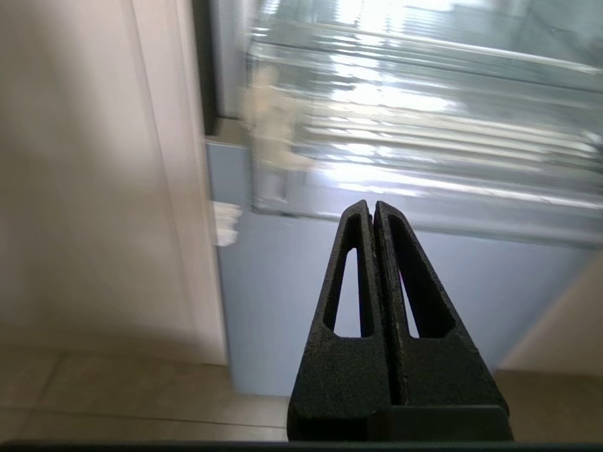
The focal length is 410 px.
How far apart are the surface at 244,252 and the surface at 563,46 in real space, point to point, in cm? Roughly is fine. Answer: 53 centimeters
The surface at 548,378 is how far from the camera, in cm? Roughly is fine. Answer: 113 centimeters
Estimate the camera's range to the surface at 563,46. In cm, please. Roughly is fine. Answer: 49 centimeters
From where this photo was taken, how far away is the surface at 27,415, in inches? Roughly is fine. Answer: 41 inches
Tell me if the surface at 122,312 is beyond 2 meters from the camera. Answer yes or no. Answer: no
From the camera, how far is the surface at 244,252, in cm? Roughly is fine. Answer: 66 centimeters
